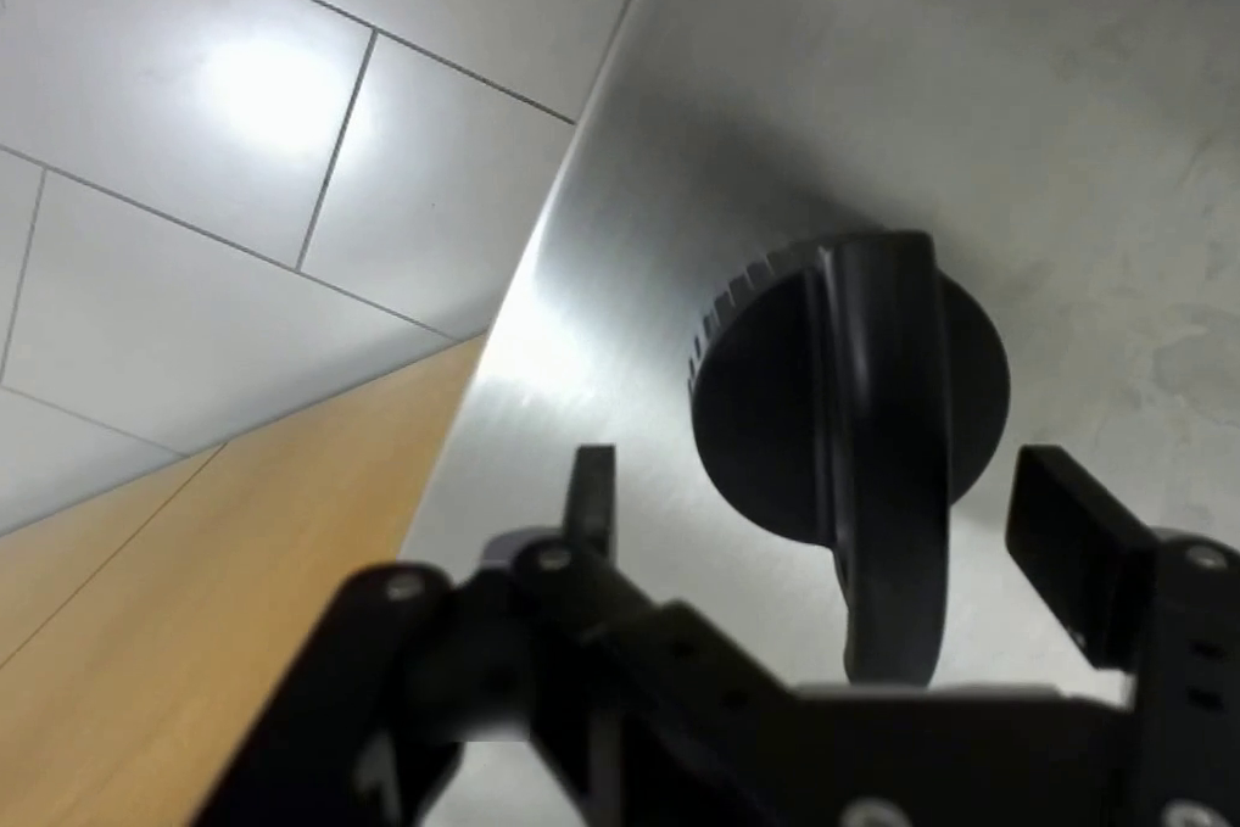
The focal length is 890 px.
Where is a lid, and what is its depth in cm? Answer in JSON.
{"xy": [888, 437], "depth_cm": 14.9}
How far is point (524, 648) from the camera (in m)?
0.115
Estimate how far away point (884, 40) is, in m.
0.189
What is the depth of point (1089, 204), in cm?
20.3
